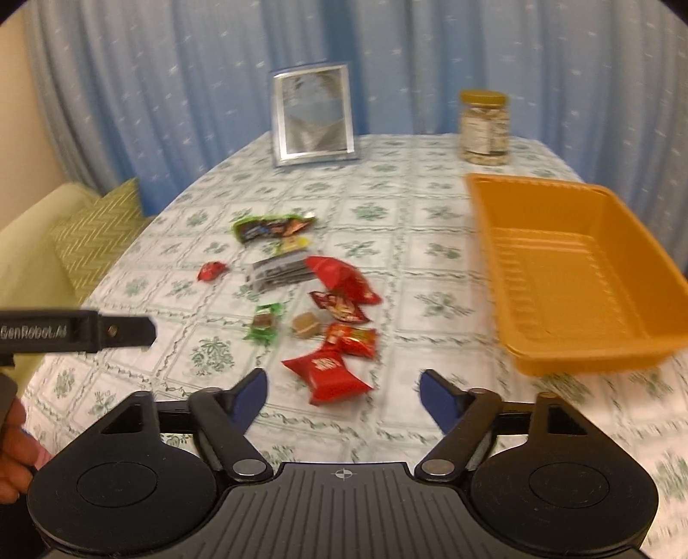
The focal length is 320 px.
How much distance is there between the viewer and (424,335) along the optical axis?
267 millimetres

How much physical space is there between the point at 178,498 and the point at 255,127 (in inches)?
39.72

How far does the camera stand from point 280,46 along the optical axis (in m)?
0.672

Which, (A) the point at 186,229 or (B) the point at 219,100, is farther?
(B) the point at 219,100

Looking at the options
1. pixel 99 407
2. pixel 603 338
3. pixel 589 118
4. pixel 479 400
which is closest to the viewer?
pixel 479 400

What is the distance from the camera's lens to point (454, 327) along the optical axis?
10.53 inches

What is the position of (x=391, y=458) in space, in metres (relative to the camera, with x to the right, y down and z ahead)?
(0.032, 0.106, 0.193)

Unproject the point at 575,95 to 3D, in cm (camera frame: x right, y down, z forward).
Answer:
(65.0, -56.6, 58.6)

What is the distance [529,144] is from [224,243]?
0.704 m

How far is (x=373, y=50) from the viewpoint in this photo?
610 mm

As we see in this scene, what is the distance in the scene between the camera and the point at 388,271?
33.8cm

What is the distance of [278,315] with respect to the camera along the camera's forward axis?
30.4 cm

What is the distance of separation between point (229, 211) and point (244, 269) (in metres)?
0.186

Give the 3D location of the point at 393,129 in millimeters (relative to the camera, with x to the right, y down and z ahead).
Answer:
(132, -438, 749)

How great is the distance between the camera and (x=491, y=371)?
22.8 centimetres

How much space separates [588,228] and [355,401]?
14.59 inches

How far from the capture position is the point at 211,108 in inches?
32.53

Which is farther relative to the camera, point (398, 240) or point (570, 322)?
point (398, 240)

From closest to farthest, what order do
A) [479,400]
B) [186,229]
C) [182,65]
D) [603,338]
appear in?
[479,400] → [603,338] → [186,229] → [182,65]

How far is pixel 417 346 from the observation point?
10.20 inches

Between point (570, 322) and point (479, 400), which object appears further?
point (570, 322)

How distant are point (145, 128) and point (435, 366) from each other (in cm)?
126.2

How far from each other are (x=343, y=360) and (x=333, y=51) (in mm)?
836
